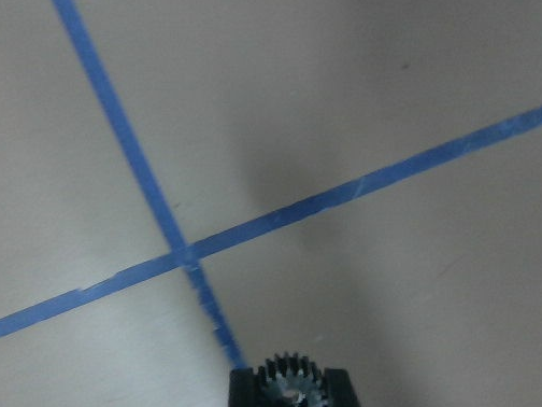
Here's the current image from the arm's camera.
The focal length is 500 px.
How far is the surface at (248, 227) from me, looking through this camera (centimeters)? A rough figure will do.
27 cm
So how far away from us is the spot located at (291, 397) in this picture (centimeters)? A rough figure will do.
15 cm
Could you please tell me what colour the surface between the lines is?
Greyish beige.
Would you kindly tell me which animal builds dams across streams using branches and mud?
The beaver.
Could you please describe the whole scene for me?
The photo looks down on a plain, pale surface marked with two blue lines that cross towards the left. A dark, ridged object, probably part of the gripper, shows at the bottom edge. The surface is otherwise mostly bare, with soft shadows and a few small marks.
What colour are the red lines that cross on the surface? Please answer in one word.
Blue.
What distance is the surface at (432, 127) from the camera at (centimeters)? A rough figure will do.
27 cm
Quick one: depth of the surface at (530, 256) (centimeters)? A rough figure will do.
28 cm
